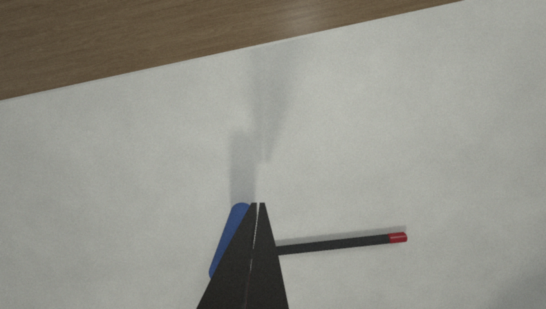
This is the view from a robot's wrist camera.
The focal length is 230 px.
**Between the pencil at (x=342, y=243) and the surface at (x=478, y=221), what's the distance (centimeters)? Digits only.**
11.7

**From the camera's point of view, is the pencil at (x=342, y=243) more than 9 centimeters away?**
Yes.

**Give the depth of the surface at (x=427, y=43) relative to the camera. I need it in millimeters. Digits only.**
158

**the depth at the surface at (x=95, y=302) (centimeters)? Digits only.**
23.5

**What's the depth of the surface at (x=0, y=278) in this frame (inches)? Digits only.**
9.0

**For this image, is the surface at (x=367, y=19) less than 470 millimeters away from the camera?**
No.

